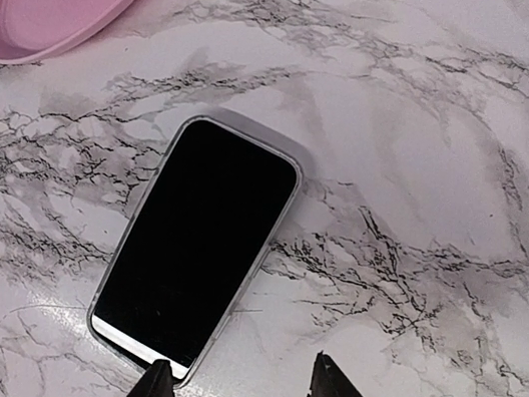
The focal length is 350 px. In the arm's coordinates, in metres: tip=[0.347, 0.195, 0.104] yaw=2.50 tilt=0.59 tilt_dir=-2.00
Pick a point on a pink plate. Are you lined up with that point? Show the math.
Pink plate: at (33, 13)
Going straight down, the gripper lands at: (264, 313)
Offset right in the image: about -0.188 m
Offset up in the image: about 0.232 m
Image right, in the arm's axes = (cos(yaw), sin(yaw)) = (cos(2.50), sin(2.50)) = (-0.801, 0.598)
Image up, in the arm's axes = (-sin(yaw), cos(yaw)) = (-0.598, -0.801)
Move = offset right * image right + offset up * image up = -0.188 * (-0.801, 0.598) + 0.232 * (-0.598, -0.801) = (0.012, -0.298) m
Goal = tip + move = (0.347, 0.195) + (0.012, -0.298) = (0.359, -0.103) m
Distance to move = sqrt(0.012^2 + (-0.298)^2) = 0.298 m
Lined up (within 0.02 m)? 0.298 >= 0.02, so no
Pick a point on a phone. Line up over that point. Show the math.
Phone: at (222, 187)
Going straight down, the gripper lands at: (264, 313)
Offset right in the image: about -0.020 m
Offset up in the image: about 0.069 m
Image right, in the arm's axes = (cos(yaw), sin(yaw)) = (cos(2.50), sin(2.50)) = (-0.801, 0.598)
Image up, in the arm's axes = (-sin(yaw), cos(yaw)) = (-0.598, -0.801)
Move = offset right * image right + offset up * image up = -0.020 * (-0.801, 0.598) + 0.069 * (-0.598, -0.801) = (-0.025, -0.067) m
Goal = tip + move = (0.347, 0.195) + (-0.025, -0.067) = (0.322, 0.128) m
Distance to move = sqrt((-0.025)^2 + (-0.067)^2) = 0.072 m
Already lined up (within 0.02 m)? 0.072 >= 0.02, so no
